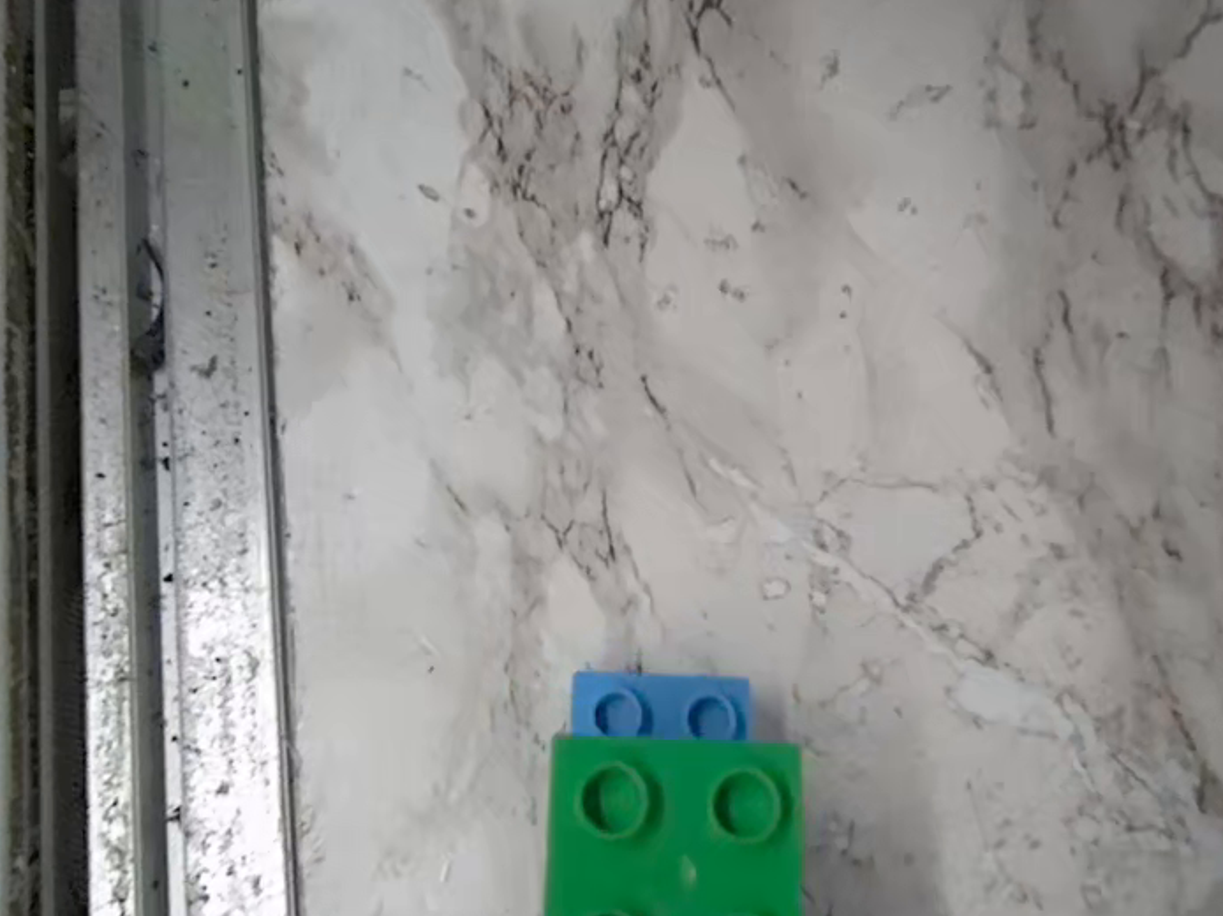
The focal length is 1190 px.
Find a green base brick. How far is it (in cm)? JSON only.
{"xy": [670, 816], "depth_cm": 14.7}
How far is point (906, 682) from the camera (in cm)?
22.8
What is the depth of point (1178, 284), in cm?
24.8
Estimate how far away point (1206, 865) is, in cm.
22.1
